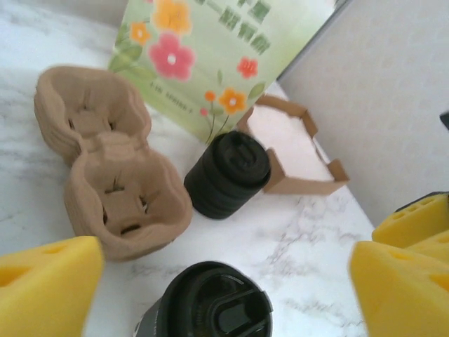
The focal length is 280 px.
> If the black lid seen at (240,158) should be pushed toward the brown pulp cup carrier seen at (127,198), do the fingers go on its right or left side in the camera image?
right
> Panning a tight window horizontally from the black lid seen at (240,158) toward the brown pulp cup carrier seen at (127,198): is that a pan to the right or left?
left
